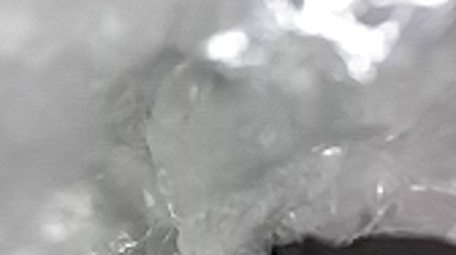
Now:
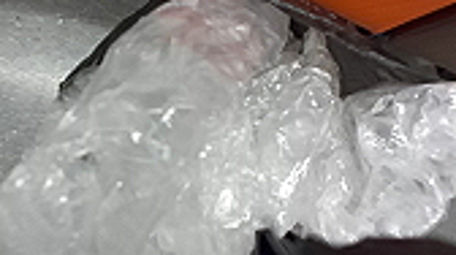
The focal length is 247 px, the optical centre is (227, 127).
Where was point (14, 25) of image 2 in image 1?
out of view
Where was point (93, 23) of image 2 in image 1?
out of view
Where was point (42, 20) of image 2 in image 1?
out of view
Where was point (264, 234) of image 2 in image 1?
on the gripper
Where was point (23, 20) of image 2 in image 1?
out of view
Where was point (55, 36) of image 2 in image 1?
out of view
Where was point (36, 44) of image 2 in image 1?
out of view
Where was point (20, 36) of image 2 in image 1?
out of view
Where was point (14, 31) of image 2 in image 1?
out of view
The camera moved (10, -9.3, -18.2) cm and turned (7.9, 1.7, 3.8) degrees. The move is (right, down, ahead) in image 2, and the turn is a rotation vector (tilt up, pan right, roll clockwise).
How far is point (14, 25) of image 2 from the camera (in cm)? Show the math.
Same point in image 1: out of view, so can't triangulate
Depth by eye ≈ 33.3 cm
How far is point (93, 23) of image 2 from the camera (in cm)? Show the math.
Same point in image 1: out of view, so can't triangulate
Depth by eye ≈ 37.7 cm
